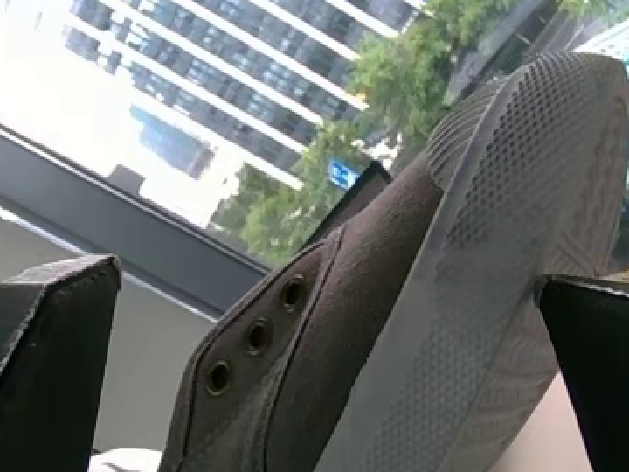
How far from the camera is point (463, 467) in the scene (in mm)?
119

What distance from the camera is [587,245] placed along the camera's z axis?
12.6 centimetres

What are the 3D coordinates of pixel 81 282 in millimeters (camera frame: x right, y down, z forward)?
(-29, 6, 84)

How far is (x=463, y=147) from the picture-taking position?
12.0cm

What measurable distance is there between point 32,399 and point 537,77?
93 mm

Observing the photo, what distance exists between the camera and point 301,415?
0.127 meters

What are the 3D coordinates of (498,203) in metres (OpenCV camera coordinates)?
(0.030, -0.005, 0.113)

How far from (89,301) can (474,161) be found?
0.212ft

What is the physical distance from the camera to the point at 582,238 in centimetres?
12.2

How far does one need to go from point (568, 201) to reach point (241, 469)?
0.263 ft

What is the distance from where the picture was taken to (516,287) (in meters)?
0.111

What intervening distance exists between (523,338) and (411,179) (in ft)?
0.123

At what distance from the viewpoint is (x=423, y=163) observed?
134 mm

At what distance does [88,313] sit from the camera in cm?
8.5

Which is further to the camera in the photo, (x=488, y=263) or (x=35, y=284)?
(x=488, y=263)

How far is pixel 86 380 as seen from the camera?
83 mm

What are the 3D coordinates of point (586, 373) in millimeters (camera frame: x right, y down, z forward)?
(35, 18, 91)

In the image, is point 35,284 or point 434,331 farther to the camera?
point 434,331

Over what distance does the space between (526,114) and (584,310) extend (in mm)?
38

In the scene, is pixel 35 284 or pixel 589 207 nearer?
pixel 35 284
